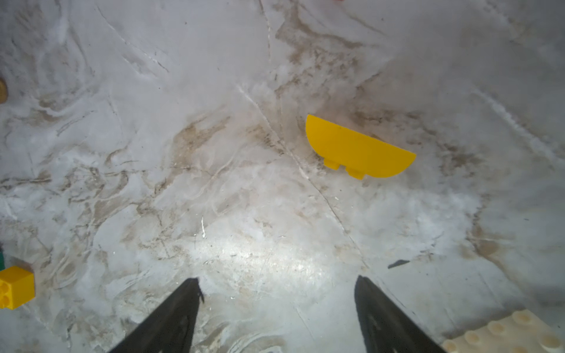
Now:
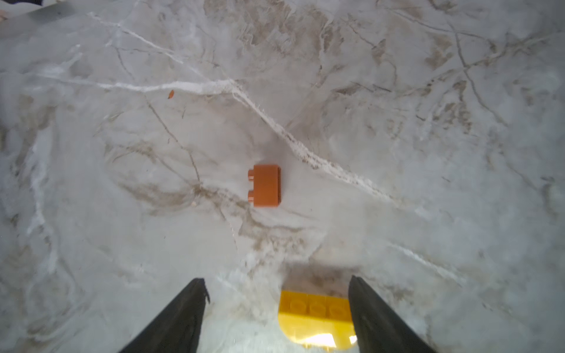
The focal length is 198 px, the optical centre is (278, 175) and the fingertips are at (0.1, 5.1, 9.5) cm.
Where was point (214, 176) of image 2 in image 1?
out of view
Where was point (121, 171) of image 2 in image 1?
out of view
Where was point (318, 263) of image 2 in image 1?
[367, 96]
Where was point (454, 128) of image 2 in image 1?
out of view
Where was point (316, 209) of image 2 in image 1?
[389, 19]
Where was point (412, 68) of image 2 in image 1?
out of view
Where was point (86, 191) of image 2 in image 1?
out of view
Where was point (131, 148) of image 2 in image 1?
out of view
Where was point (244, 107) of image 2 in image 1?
out of view
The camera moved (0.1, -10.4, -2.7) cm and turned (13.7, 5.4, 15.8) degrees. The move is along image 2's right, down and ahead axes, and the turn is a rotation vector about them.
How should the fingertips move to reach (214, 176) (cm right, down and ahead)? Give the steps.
In image 1: out of view, so can't triangulate
Estimated depth ≈ 19.2 cm
Right of the camera = (x - centre x) × depth / focal length = (214 - 278) × 19.2 / 198 = -6.2 cm
Down from the camera = (y - centre y) × depth / focal length = (176 - 175) × 19.2 / 198 = 0.1 cm
Offset = (right, down, depth) - fingertips = (-6.2, 0.1, 19.2) - (0.1, 5.1, 9.5) = (-6.3, -5.0, 9.7) cm
Between the fingers? no
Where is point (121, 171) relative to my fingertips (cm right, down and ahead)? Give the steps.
In image 1: out of view, so can't triangulate
Estimated depth ≈ 20.2 cm
Right of the camera = (x - centre x) × depth / focal length = (121 - 278) × 20.2 / 198 = -16.0 cm
Down from the camera = (y - centre y) × depth / focal length = (171 - 175) × 20.2 / 198 = -0.4 cm
Offset = (right, down, depth) - fingertips = (-16.0, -0.4, 20.2) - (0.1, 5.1, 9.5) = (-16.1, -5.5, 10.7) cm
Between the fingers? no
